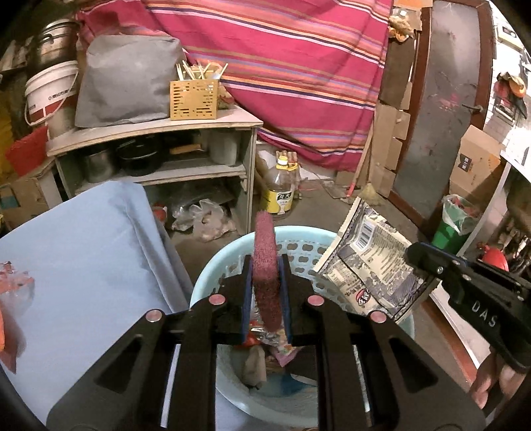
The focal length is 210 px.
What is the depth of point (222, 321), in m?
0.07
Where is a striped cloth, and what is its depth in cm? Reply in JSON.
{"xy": [307, 63], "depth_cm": 82.8}
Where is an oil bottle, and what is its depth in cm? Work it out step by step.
Location: (277, 199)
Edges: (276, 214), (281, 155)
Span in pixels = √((281 − 276)² + (214 − 155)²) = 59 px
Real span ≈ 29.8 cm
Distance from the camera = focal length × real span ÷ span in pixels = 210 × 29.8 ÷ 59 = 106.1 cm
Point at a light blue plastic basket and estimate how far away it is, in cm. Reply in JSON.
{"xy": [214, 273], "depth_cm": 20.7}
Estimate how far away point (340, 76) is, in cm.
92.2
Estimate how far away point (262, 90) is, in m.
0.85
